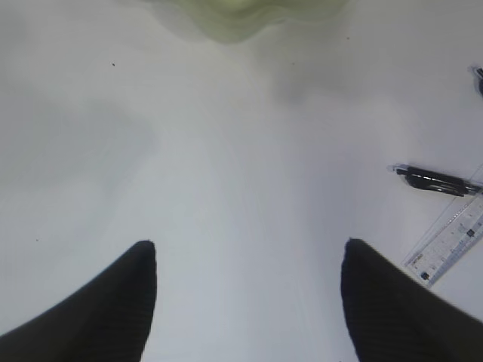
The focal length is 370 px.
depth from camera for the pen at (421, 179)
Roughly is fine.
around 12 inches
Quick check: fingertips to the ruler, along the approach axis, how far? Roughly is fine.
around 6 inches
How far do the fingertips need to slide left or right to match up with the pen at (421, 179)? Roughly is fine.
right: 6 inches
